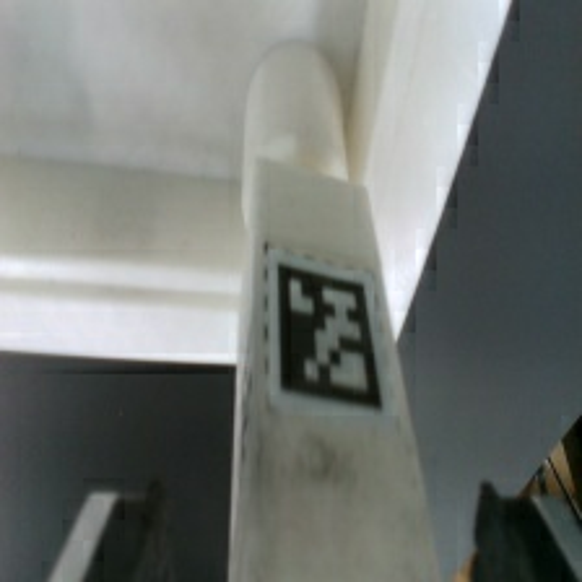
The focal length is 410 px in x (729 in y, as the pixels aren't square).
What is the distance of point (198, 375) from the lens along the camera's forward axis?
218mm

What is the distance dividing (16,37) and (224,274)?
7.4 cm

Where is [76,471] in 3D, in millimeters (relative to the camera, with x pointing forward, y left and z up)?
(261, 138, -66)

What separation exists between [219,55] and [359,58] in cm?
4.5

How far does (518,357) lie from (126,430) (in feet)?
0.729

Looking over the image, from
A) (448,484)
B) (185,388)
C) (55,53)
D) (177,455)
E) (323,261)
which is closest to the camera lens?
(323,261)

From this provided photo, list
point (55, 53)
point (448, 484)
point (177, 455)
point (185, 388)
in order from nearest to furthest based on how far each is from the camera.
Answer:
point (55, 53) < point (185, 388) < point (177, 455) < point (448, 484)

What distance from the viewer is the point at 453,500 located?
31.3 centimetres

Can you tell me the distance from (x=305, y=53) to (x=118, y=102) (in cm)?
6.3

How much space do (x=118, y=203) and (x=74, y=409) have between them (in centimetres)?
11.7

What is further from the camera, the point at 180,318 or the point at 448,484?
the point at 448,484

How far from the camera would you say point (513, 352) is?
222 mm

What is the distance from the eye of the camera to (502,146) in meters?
0.157

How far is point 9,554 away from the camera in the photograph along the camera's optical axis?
1.053 ft

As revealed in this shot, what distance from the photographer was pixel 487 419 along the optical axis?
0.840ft

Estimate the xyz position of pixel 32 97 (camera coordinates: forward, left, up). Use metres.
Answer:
(0.134, 0.086, 0.035)

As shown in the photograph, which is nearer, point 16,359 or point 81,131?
point 81,131

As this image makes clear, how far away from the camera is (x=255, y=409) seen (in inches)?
2.82

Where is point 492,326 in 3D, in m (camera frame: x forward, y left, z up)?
(0.210, -0.101, -0.011)

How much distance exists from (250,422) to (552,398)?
241mm

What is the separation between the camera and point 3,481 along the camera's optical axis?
0.867ft

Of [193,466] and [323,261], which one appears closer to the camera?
[323,261]

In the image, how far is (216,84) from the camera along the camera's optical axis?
0.444 ft
